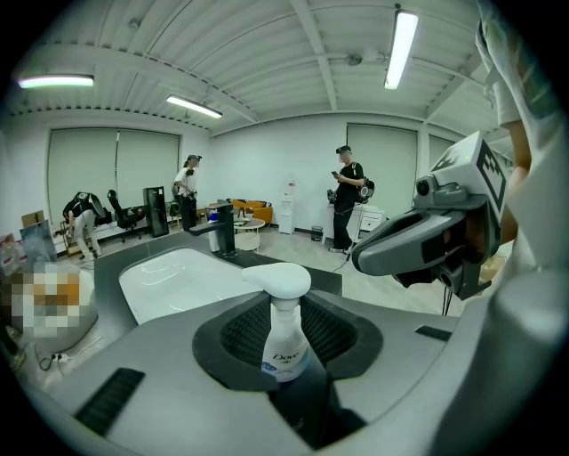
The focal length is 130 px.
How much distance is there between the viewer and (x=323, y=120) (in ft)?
8.727

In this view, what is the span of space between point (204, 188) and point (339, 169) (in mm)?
4231

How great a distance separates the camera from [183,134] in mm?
3085

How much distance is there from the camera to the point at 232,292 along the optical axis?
0.398 m

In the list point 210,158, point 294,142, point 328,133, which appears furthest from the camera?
point 210,158

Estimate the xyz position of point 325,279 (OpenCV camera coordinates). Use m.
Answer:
(0.122, 0.153, 0.373)

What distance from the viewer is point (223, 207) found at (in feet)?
1.407

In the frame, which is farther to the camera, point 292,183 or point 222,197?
point 222,197

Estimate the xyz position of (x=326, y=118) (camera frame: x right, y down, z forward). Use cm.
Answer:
(100.6, -261.0, 261.4)

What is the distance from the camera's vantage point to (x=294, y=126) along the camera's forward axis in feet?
9.645

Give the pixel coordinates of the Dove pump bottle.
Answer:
[287,348]

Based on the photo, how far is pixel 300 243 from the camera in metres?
2.700

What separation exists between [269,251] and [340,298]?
7.416 ft

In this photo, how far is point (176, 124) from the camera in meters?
2.762

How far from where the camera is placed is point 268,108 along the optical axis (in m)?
2.798

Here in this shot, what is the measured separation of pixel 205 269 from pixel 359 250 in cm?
52.3

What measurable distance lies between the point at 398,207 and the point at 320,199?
1875mm

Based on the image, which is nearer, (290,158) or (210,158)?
(290,158)
